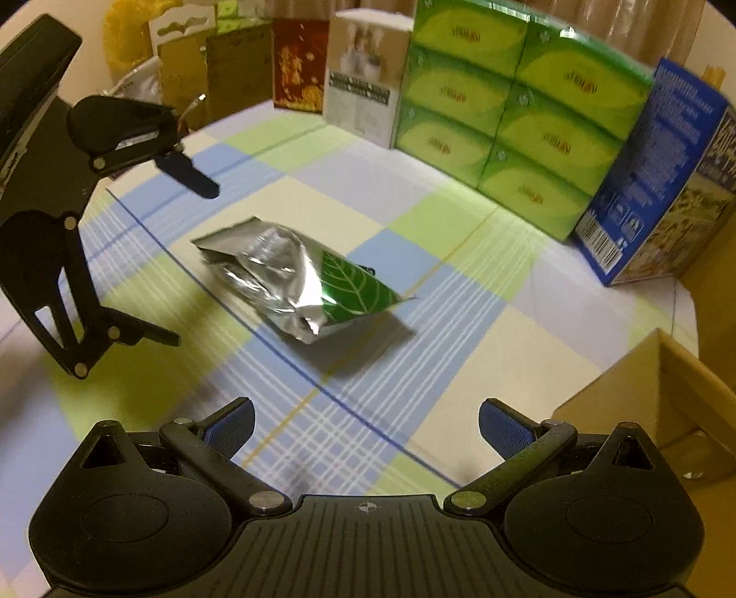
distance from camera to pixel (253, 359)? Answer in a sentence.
The picture puts pixel (253, 359) at a depth of 25.3 centimeters.
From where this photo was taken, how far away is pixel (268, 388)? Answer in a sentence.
Pixel (268, 388) is at a depth of 24.1 centimeters.
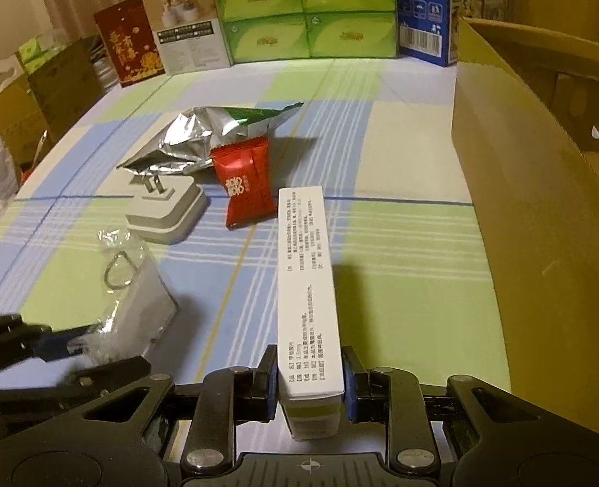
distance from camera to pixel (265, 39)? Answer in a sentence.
The picture puts pixel (265, 39) at a depth of 50.5 centimeters.
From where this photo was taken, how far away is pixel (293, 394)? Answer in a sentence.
Pixel (293, 394) is at a depth of 10.8 centimeters.
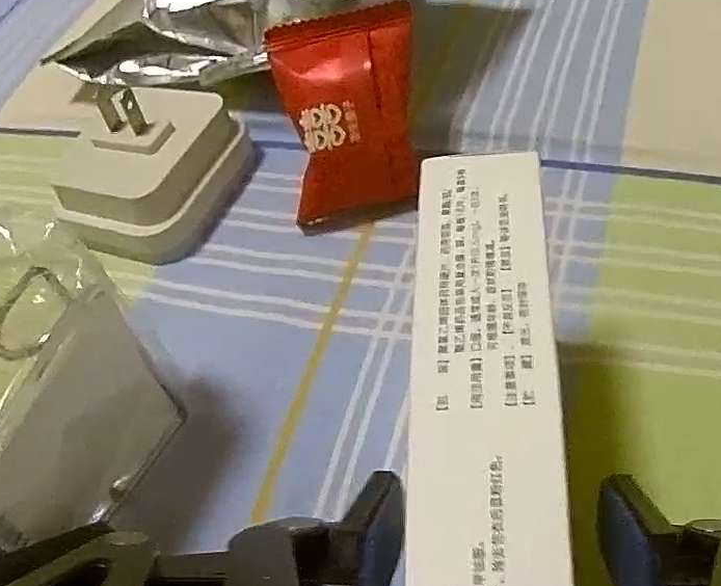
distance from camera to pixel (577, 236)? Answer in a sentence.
The picture puts pixel (577, 236) at a depth of 23.3 centimeters.
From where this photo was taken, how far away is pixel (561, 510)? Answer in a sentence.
Pixel (561, 510) is at a depth of 9.5 centimeters.
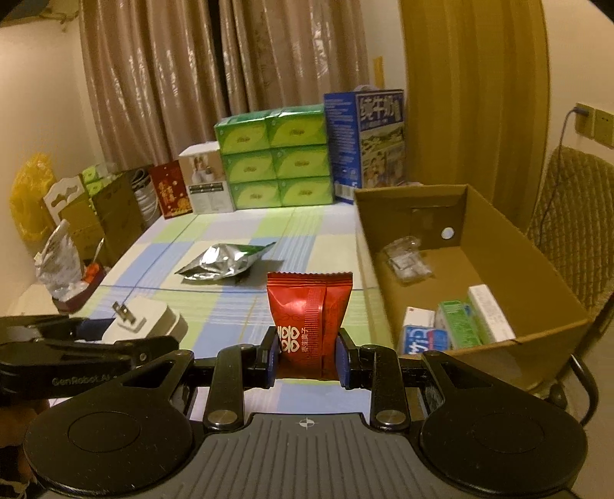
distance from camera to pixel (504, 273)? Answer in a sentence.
The picture puts pixel (504, 273) at a depth of 35.1 centimeters.
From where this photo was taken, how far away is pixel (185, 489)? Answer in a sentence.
Pixel (185, 489) is at a depth of 3.4 centimeters.
